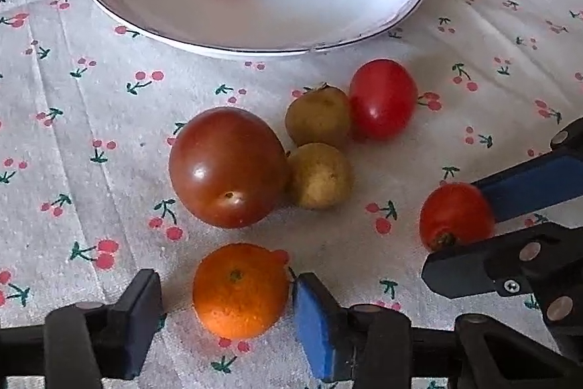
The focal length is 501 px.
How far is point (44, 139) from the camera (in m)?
0.208
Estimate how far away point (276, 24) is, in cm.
24.0
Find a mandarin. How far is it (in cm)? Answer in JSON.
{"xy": [241, 290], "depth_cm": 14.7}
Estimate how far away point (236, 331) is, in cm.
14.7
